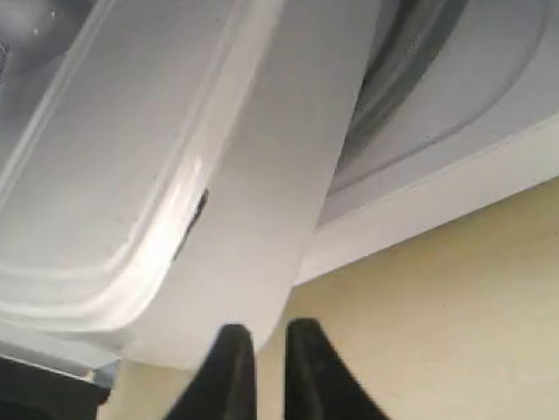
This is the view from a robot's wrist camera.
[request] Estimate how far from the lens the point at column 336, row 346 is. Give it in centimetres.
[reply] Roughly 28.5 centimetres.
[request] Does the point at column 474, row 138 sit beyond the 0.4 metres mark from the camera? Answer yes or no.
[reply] No.
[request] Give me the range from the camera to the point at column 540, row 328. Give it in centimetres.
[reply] Roughly 23.2 centimetres.
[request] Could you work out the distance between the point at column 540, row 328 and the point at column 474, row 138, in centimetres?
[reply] Roughly 7.4 centimetres.
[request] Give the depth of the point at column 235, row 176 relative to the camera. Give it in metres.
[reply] Roughly 0.199 metres.
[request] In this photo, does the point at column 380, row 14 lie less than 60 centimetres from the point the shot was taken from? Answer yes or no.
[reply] Yes.
